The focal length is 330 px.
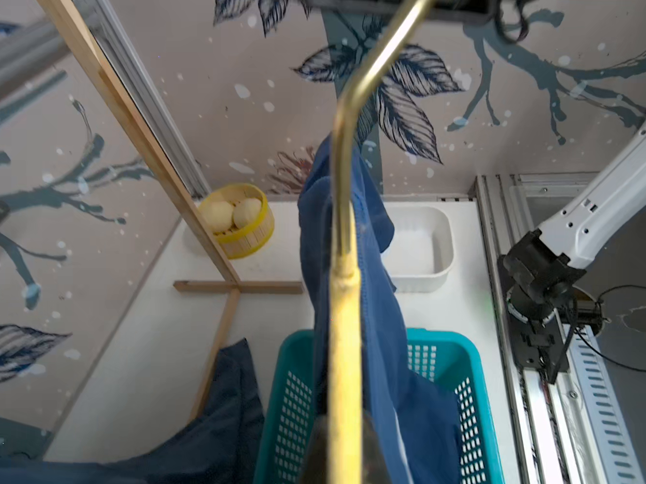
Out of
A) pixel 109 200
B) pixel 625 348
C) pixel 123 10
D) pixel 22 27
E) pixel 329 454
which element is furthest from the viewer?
pixel 109 200

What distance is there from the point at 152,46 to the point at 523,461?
909 millimetres

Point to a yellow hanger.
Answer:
(344, 362)

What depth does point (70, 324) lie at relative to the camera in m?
0.626

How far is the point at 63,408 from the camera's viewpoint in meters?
0.604

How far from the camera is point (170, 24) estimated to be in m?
0.628

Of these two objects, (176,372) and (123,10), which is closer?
(176,372)

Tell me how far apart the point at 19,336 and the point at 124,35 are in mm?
546

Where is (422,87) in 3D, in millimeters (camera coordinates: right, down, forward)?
(193, -279, 625)

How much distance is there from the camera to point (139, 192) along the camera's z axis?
781 millimetres

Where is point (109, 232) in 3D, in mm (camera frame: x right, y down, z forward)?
(-449, -19, 706)

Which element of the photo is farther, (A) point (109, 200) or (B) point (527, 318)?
(A) point (109, 200)

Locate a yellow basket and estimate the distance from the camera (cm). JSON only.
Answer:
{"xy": [239, 220], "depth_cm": 72.0}

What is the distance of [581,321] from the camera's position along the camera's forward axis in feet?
1.645

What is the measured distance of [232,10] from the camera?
0.588 metres

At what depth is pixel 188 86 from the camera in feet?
2.350

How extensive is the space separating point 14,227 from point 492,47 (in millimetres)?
847

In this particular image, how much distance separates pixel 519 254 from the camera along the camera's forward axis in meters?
0.442

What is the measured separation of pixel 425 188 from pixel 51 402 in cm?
85.2
